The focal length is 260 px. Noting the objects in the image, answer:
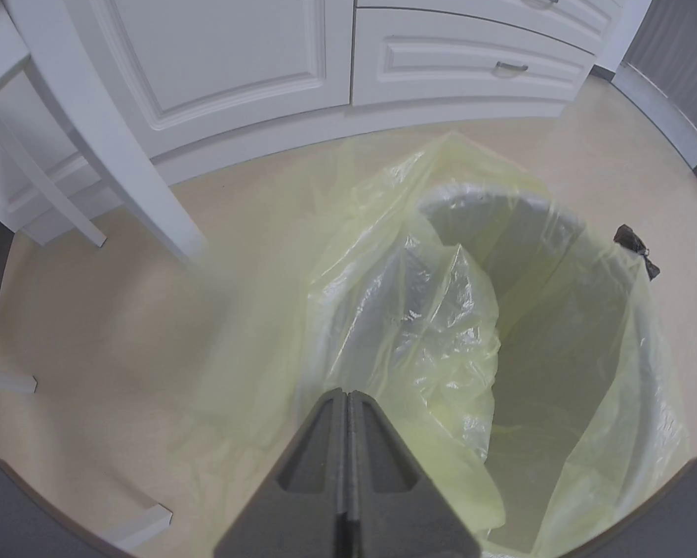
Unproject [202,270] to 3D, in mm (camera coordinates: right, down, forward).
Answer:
(-233, -12, 373)

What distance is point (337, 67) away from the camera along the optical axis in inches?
13.68

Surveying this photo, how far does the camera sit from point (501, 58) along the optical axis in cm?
38.8

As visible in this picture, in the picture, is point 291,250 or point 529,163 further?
point 529,163

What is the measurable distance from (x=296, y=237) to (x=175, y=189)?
0.295 metres

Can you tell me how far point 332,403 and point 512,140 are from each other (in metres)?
0.757

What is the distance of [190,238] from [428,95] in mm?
534

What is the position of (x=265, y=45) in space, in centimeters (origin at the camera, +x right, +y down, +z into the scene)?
(-12.3, -34.1, 27.7)

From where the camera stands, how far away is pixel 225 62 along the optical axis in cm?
27.6

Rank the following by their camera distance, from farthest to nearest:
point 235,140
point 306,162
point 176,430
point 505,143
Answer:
point 505,143
point 306,162
point 235,140
point 176,430

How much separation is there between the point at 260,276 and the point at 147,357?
216 millimetres

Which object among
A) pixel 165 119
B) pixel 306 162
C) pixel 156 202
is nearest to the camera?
pixel 156 202

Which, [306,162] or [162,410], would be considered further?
[306,162]

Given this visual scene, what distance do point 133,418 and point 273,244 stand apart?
1.130 ft

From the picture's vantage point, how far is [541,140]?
56.4 centimetres

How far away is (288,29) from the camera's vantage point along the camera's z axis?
0.265 meters

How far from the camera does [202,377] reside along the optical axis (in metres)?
0.309

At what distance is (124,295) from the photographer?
13.67 inches

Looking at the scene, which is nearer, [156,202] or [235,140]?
[156,202]

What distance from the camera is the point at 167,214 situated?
15.2 centimetres

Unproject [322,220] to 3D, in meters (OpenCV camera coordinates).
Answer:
(-0.044, -0.098, 0.419)

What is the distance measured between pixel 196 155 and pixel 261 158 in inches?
5.09

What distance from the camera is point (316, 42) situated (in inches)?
11.70
